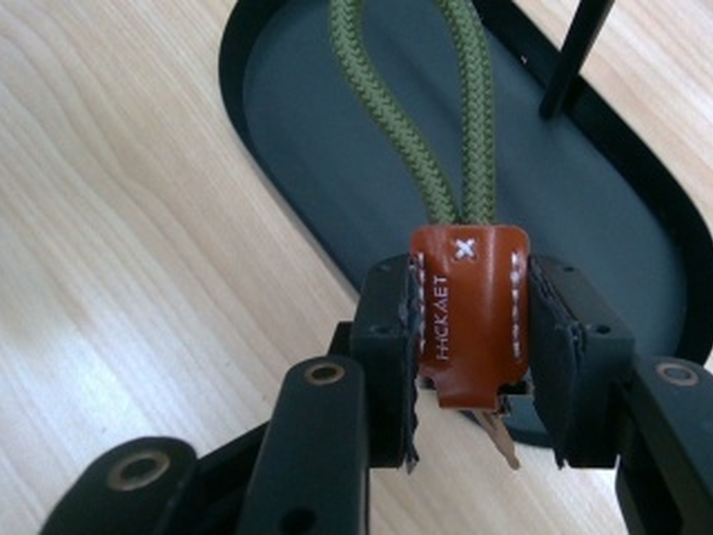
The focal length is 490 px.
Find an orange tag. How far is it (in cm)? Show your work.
Position in the image: (471, 259)
Opposite edges: (469, 226), (469, 409)
Size in pixels = 409 - 226 = 183 px
True size: about 3.4 cm
Depth = focal length * true size / size in pixels = 490 * 3.4 / 183 = 9.1 cm
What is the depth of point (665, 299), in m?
0.25
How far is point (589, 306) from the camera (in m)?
0.08
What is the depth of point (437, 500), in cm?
24.0
